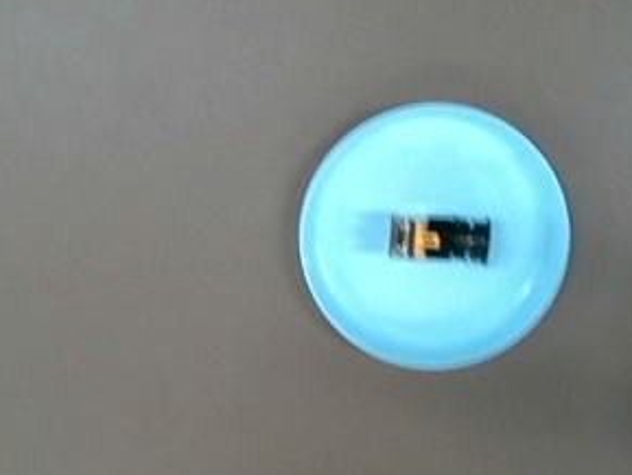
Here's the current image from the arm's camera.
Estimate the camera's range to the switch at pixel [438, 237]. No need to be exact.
585 millimeters.
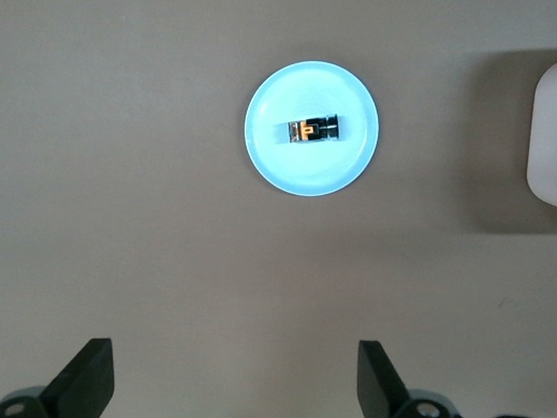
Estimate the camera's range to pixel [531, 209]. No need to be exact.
616 millimeters.
